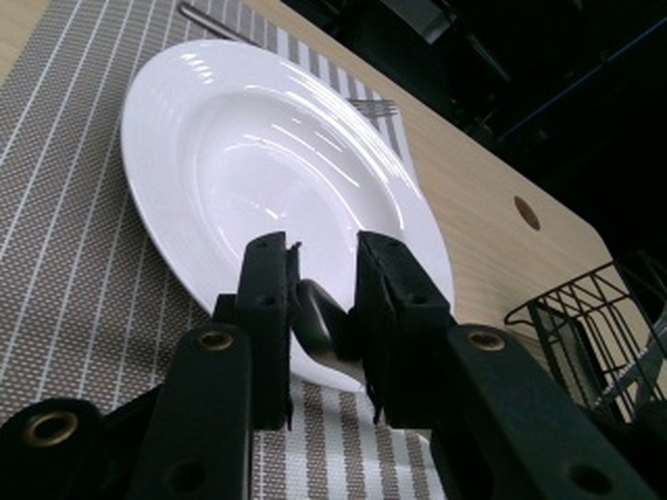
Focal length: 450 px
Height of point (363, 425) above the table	0.0 cm
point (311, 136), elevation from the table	1.9 cm
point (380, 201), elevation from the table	2.3 cm
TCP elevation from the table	9.5 cm
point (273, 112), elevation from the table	2.1 cm
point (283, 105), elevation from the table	2.6 cm
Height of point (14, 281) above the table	0.0 cm
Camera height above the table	16.8 cm
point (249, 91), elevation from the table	2.8 cm
